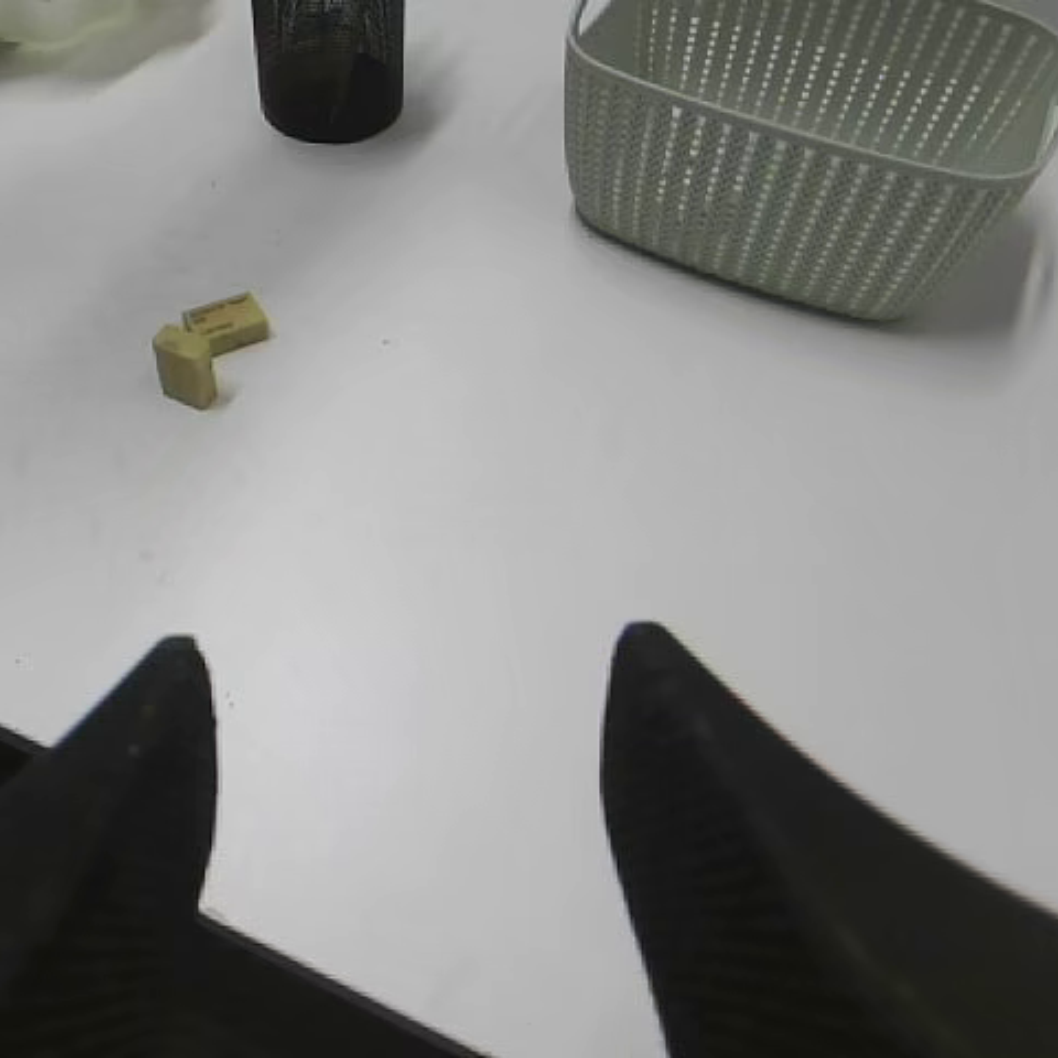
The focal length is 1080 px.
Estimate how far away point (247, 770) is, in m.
0.355
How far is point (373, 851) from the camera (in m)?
0.339
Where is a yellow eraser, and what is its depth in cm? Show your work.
Position in the image: (184, 353)
Opposite edges: (177, 326), (194, 406)
Size in the image = √((194 − 177)² + (406 − 326)²) = 82 px
Actual size ≈ 3.3 cm
Depth = focal length × actual size / size in the image = 1080 × 3.3 / 82 = 43.5 cm
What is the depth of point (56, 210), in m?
0.527
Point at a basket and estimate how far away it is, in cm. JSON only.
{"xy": [814, 153], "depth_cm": 43.0}
